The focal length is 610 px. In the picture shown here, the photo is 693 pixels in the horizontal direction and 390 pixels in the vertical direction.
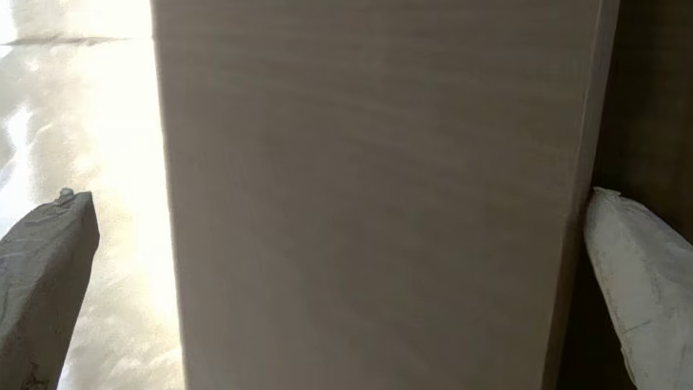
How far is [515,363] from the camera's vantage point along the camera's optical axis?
0.454 feet

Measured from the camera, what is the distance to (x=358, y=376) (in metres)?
0.187

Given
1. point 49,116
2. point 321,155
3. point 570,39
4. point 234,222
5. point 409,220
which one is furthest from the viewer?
point 49,116

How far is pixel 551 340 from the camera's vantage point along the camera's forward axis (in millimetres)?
131

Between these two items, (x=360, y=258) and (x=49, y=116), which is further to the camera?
(x=49, y=116)

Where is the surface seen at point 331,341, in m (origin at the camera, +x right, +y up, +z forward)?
(-0.005, -0.048, 0.196)

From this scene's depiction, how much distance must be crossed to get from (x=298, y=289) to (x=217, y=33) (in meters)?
0.096

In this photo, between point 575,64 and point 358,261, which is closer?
point 575,64

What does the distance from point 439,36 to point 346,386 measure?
4.36 inches

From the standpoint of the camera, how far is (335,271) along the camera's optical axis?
0.187 metres

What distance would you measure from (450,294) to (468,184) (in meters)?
0.028

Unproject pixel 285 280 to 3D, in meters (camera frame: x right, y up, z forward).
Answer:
(-0.021, -0.030, 0.212)

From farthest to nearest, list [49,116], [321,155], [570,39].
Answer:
[49,116] → [321,155] → [570,39]

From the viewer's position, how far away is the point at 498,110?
132 millimetres

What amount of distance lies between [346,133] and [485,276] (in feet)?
0.185

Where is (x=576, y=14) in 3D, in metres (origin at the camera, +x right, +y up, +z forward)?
(0.041, 0.032, 0.119)

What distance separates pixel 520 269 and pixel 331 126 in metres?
0.070

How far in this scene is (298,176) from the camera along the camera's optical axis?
19.5 centimetres

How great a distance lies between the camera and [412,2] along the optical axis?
0.476 ft

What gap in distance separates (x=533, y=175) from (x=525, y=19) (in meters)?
0.030

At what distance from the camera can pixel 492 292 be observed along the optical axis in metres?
0.140

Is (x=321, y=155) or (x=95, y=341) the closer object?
(x=321, y=155)

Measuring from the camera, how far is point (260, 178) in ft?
0.705
